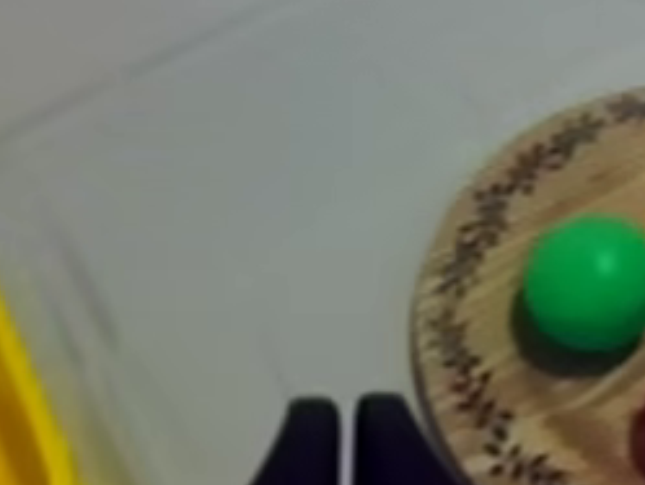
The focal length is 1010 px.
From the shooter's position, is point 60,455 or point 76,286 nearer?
point 60,455

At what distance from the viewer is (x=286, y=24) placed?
69.9 cm

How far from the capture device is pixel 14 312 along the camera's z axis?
22.72 inches

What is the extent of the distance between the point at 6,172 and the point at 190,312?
0.19 meters

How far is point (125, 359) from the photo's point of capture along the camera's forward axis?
1.774ft

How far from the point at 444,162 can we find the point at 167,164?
0.572ft

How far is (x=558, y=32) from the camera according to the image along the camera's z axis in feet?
2.15

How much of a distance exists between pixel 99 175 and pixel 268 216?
0.402 ft

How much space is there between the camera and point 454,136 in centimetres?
60.8

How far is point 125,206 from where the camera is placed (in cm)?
61.2

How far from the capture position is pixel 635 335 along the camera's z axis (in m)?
0.47

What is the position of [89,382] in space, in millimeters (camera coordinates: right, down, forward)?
(-127, 76, 534)

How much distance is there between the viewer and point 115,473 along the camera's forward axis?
0.50 meters

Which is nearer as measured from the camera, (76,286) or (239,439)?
(239,439)

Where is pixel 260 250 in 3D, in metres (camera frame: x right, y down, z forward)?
(-0.035, 0.004, 0.574)

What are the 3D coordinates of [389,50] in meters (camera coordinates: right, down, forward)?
(0.045, -0.129, 0.667)

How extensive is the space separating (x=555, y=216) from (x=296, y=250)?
147 millimetres

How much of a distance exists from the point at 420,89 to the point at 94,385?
0.28 metres

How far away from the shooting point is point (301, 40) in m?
0.69

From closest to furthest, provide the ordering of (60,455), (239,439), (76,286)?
(60,455)
(239,439)
(76,286)

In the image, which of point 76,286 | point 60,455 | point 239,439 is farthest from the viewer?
point 76,286

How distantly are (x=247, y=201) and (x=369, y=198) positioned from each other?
73 millimetres
